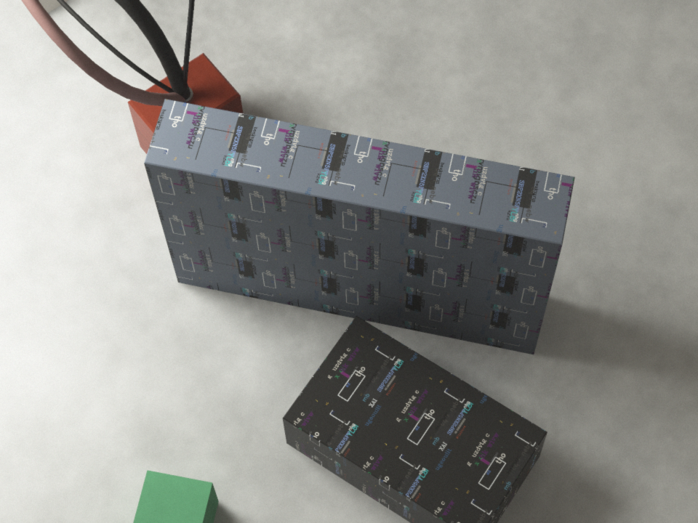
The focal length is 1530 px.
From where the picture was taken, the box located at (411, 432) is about 113.8 centimetres away.
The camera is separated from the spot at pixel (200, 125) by 108.5 centimetres.
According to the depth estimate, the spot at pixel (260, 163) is 107.1 centimetres from the camera.
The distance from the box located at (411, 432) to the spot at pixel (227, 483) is 15.6 centimetres.
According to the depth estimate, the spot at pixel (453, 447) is 113.3 centimetres from the camera.
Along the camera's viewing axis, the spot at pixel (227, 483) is 118.8 centimetres out.
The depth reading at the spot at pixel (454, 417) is 114.3 centimetres.
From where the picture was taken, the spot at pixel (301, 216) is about 109.4 centimetres away.
